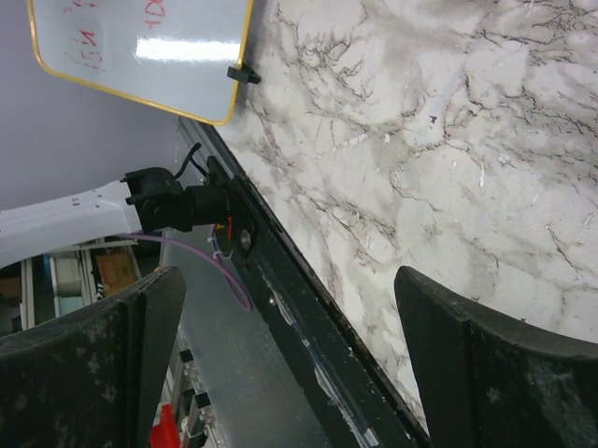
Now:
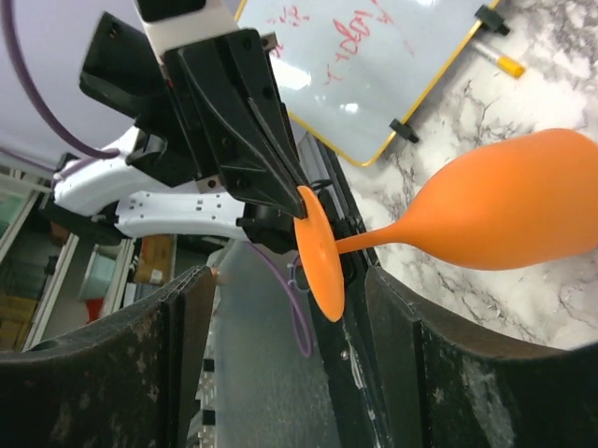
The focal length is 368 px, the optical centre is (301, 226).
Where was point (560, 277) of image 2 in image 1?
[387, 165]
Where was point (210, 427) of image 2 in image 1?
[207, 407]
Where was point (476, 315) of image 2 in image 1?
[345, 224]
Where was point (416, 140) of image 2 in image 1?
[258, 80]
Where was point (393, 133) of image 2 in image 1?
[235, 81]
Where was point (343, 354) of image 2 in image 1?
[270, 300]
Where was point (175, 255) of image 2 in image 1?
[137, 267]
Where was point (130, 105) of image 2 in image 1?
moved
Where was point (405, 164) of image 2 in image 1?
[258, 107]
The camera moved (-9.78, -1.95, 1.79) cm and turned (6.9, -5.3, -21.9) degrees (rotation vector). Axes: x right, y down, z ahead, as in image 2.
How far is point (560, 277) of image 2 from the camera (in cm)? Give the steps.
Match in image 1: (387, 165)
Lens distortion: small
Corrected for the turn = (387, 165) rotated by (-6.9, 5.3, 21.9) degrees = (431, 251)
Parallax in x = 431 - 560 = -129 px
Pixels from centre = 431 - 301 = 130 px
Depth = (focal length * move right - pixels from centre * move ahead) / parallax = (368 * (-9.78) - 130 * 1.79) / (-129) = (-3599.04 - 232.7) / (-129) = -3831.74 / (-129) = 29.7 cm
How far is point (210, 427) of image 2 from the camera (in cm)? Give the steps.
Match in image 1: (207, 407)
Lens distortion: small
Corrected for the turn = (207, 407) rotated by (-6.9, 5.3, 21.9) degrees = (166, 414)
Parallax in x = 166 - 210 = -44 px
Pixels from centre = 166 - 301 = -135 px
Depth = (focal length * move right - pixels from centre * move ahead) / parallax = (368 * (-9.78) - (-135) * 1.79) / (-44) = (-3599.04 - (-241.65)) / (-44) = -3357.39 / (-44) = 76.3 cm
